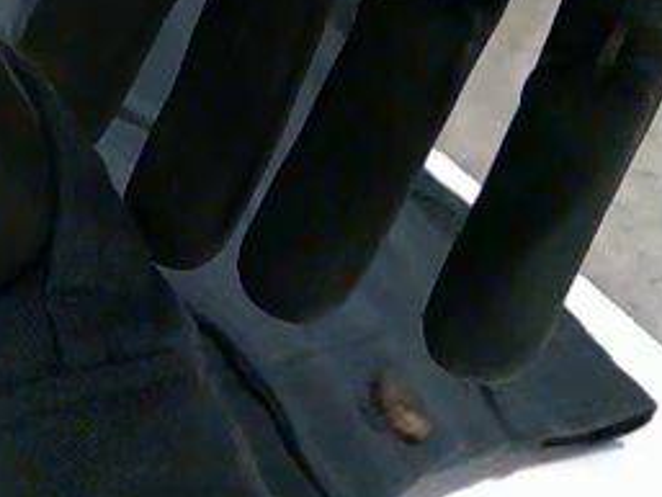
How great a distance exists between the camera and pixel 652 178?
65.4 cm

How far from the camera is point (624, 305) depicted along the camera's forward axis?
66.5 cm

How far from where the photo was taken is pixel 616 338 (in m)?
0.60

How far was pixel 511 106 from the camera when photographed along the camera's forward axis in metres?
0.69

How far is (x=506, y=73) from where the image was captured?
686 mm

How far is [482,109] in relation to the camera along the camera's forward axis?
27.35 inches
